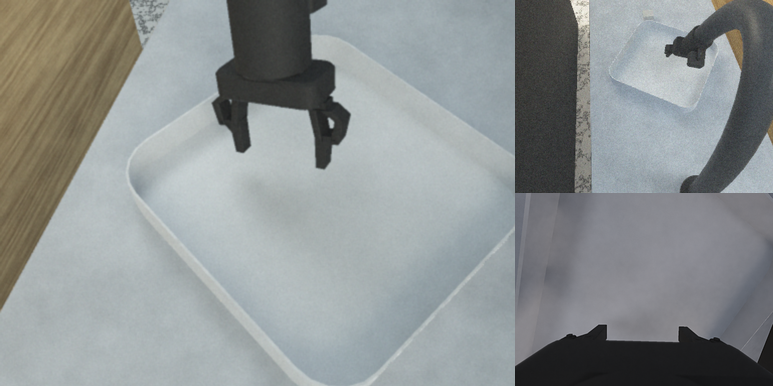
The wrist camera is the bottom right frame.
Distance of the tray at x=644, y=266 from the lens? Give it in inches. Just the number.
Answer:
5.6
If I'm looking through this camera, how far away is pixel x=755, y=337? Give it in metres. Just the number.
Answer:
0.280
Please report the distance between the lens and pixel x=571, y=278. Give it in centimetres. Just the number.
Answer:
12.6
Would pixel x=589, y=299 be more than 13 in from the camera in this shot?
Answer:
No
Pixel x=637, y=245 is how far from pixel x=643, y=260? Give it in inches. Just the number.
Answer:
0.8
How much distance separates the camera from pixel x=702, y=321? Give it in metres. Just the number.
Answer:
0.208
